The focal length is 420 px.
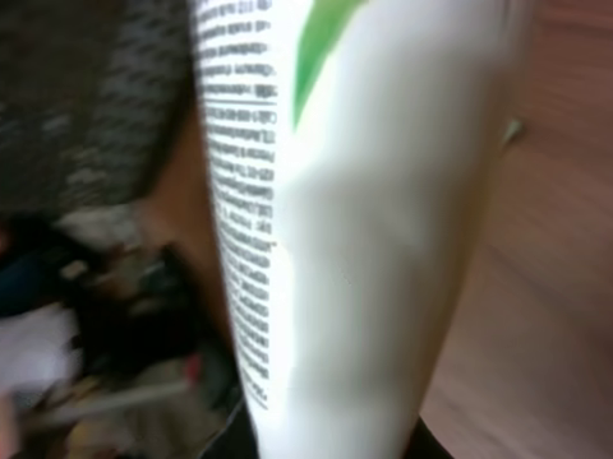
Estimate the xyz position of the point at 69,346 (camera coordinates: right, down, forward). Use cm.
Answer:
(-23.0, 11.4, 41.2)

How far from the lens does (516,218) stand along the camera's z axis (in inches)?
11.42

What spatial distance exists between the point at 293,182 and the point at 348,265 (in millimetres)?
15

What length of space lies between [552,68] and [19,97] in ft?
1.780

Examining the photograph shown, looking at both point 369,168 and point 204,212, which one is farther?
point 204,212

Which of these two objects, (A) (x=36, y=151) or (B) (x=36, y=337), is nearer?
(B) (x=36, y=337)

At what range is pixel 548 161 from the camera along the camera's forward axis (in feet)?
0.909

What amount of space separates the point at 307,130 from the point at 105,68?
1.775 ft

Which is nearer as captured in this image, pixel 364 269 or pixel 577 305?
pixel 364 269

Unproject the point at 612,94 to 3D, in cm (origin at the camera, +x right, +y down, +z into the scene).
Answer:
(19.5, -8.6, 25.2)

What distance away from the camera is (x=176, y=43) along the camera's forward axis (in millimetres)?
531

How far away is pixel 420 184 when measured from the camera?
62mm

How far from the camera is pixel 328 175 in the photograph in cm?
6.0

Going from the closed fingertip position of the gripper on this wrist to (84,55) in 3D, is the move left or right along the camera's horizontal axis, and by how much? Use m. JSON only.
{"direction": "left", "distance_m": 0.259}

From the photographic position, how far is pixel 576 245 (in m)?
0.262

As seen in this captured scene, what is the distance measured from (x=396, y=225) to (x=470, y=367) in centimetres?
29.0

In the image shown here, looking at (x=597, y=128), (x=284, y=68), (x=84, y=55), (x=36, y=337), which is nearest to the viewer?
(x=284, y=68)

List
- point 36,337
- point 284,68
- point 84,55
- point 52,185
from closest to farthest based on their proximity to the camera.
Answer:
point 284,68, point 36,337, point 84,55, point 52,185

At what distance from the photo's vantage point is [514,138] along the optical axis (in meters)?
0.295

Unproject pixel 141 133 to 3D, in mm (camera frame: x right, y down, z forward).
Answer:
(-235, -138, 601)

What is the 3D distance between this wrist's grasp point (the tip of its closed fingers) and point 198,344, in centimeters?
46.6

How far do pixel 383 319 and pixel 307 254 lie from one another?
0.016m

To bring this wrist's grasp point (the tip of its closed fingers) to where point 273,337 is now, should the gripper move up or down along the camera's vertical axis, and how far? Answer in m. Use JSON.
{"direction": "up", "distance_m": 0.018}

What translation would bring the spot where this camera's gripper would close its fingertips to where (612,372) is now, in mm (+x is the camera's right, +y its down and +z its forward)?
(184, 54, 149)

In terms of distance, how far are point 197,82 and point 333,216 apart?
1.916 feet

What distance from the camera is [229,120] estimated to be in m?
0.066

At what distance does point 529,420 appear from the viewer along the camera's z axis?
0.276 m
